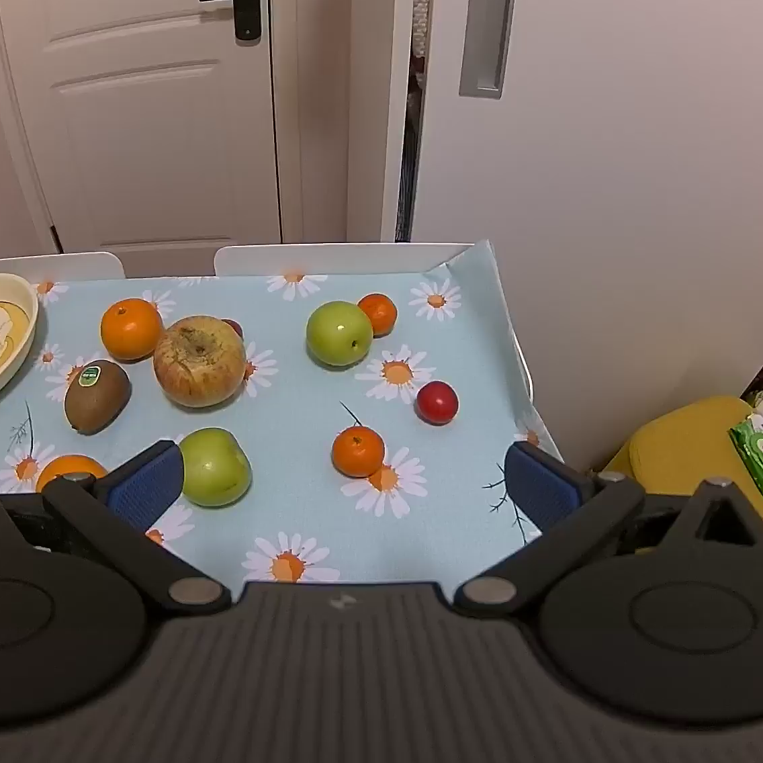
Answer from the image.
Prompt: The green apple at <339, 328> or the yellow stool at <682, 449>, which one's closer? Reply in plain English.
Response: The green apple is in front.

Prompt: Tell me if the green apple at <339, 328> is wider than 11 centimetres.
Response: Nope

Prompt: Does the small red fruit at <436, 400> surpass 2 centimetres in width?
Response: Yep

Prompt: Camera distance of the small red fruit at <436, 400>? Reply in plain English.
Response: It's roughly 38.1 centimetres from the lens.

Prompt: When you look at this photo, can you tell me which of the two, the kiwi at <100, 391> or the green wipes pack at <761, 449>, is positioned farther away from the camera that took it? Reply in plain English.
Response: It would be the green wipes pack.

